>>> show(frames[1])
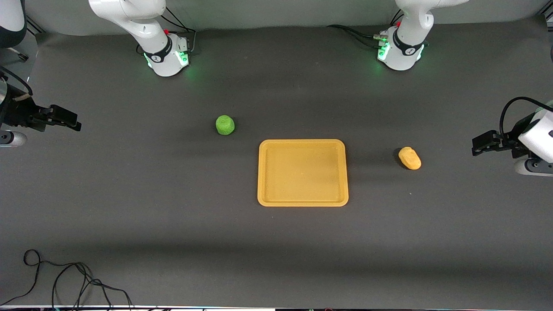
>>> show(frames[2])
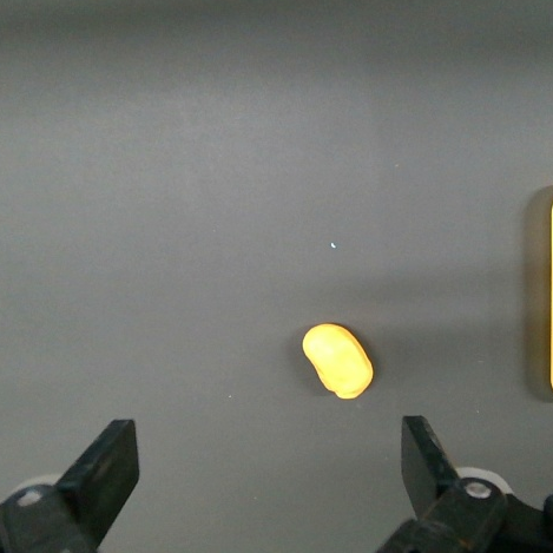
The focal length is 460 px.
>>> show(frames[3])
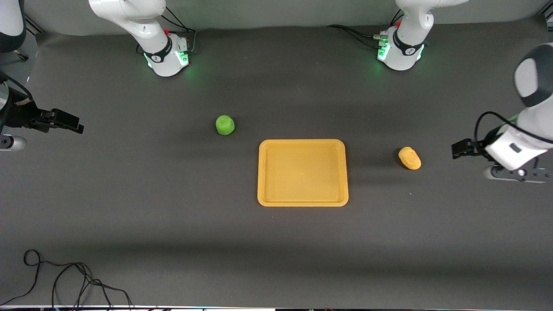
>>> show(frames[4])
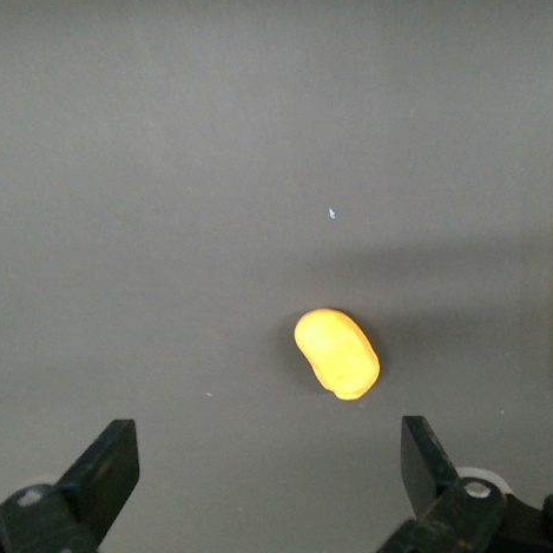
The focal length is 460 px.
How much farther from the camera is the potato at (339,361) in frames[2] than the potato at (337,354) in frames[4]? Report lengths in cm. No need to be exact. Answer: 9 cm
